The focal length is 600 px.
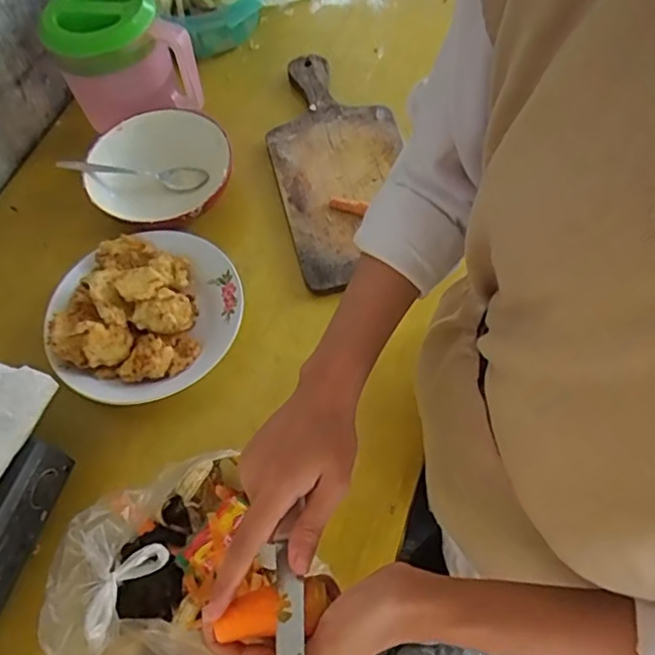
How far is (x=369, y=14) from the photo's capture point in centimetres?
89.1

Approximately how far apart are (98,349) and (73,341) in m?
0.025

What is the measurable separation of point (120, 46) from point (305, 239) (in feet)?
0.990

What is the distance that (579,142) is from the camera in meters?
0.252

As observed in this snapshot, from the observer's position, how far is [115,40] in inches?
26.80

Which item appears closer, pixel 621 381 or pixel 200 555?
pixel 621 381

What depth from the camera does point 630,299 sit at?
235 mm

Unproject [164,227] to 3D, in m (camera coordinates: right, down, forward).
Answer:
(-0.184, -0.113, 0.678)

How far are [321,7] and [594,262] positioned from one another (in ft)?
2.687

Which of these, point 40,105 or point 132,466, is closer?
point 132,466

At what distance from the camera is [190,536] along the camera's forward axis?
1.734 feet

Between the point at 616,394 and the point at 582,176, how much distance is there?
0.092 metres

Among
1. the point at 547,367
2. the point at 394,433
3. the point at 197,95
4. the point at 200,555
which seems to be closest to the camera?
the point at 547,367

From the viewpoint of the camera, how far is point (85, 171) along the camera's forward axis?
705 millimetres

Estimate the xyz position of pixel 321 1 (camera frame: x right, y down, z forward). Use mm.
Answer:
(-8, -500, 921)

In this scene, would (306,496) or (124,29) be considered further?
(124,29)

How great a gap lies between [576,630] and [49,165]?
2.537 feet

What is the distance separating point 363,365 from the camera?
40.4 centimetres

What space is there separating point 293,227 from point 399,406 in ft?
0.813

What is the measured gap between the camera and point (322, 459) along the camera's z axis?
365 mm

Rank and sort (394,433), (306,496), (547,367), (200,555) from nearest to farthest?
(547,367)
(306,496)
(200,555)
(394,433)

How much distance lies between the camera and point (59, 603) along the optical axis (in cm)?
43.9

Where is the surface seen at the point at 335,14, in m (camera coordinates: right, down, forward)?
(0.011, -0.468, 0.898)
